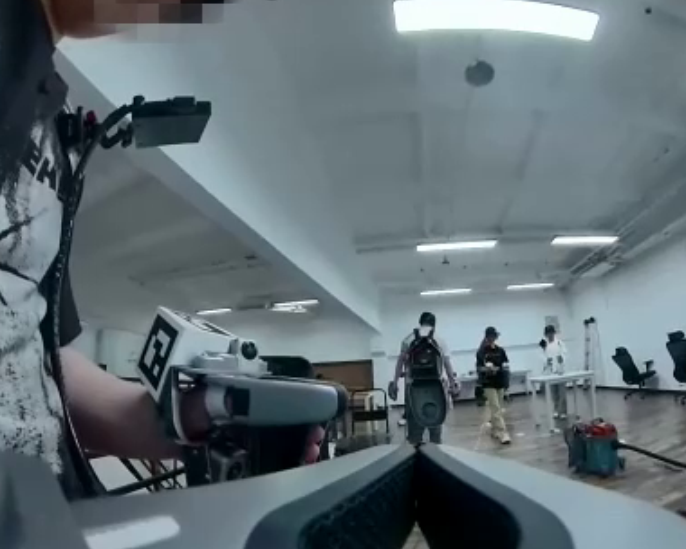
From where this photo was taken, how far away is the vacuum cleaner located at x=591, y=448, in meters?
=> 1.314 m
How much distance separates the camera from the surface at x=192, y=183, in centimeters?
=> 183.5 cm
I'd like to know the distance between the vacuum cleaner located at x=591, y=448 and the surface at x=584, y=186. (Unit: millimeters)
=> 3680 mm
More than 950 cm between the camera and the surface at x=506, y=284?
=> no
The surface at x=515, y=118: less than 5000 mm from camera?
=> yes
